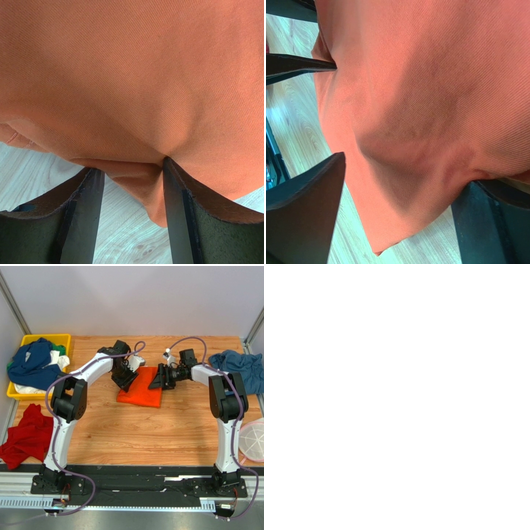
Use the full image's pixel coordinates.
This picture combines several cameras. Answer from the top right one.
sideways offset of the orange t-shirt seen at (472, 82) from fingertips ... Right 3.2 cm
